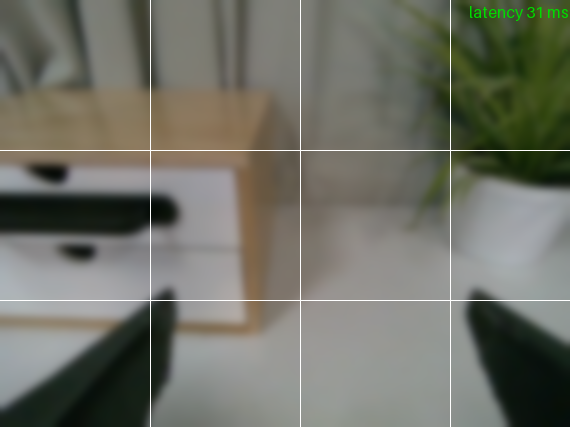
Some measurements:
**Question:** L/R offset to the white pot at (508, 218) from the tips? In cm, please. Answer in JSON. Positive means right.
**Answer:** {"right_cm": 27.7}

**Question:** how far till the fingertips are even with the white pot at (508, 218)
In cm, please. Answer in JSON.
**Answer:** {"estimate_cm": 31.6}

